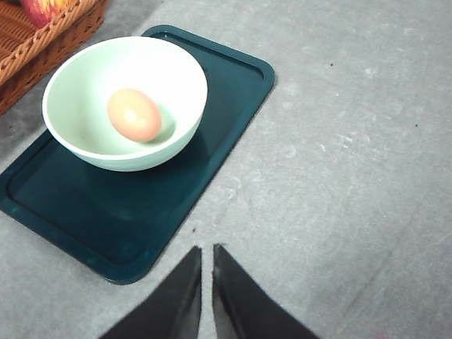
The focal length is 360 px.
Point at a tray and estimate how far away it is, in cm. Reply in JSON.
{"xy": [144, 212], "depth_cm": 30.3}
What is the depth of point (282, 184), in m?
0.318
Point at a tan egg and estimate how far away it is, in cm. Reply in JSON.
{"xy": [134, 114], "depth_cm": 30.7}
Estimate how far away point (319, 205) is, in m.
0.307
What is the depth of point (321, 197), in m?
0.311
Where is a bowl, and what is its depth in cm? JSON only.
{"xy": [77, 102], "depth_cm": 31.8}
